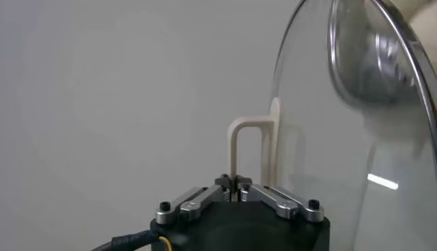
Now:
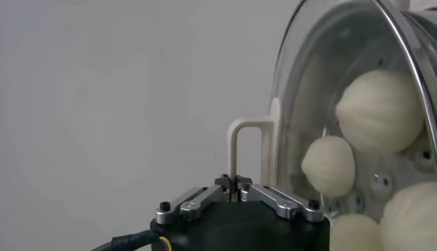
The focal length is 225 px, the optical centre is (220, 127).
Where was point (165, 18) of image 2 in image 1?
out of view
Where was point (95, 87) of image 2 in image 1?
out of view
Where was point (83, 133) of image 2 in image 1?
[120, 31]
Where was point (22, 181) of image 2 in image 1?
[61, 81]
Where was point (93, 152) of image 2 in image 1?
[129, 51]
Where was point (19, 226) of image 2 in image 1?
[58, 127]
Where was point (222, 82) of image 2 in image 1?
out of view
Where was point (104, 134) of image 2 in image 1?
[141, 32]
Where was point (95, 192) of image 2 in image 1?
[130, 93]
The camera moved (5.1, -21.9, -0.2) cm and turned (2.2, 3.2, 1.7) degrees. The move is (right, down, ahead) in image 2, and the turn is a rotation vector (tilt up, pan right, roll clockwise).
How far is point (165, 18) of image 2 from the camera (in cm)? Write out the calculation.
Match in image 1: out of view, so can't triangulate
Depth ≈ 48.2 cm
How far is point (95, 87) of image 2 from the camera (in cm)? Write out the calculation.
Match in image 1: out of view, so can't triangulate
Depth ≈ 51.6 cm
